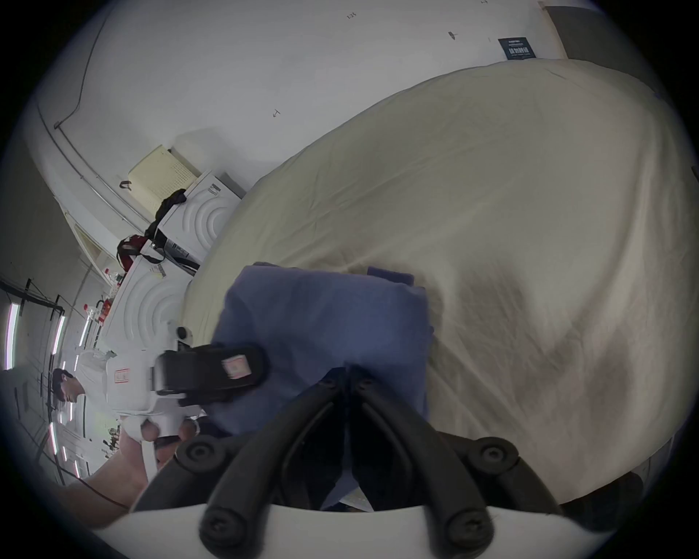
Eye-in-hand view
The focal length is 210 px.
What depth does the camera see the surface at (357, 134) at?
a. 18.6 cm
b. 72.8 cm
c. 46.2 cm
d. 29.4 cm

c

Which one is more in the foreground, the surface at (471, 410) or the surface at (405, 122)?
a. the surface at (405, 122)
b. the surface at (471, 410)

b

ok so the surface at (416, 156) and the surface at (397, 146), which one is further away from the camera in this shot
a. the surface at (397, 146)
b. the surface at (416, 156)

a

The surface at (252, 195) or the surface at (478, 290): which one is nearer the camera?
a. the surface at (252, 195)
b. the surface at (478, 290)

b

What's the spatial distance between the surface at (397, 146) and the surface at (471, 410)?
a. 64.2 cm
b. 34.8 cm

b

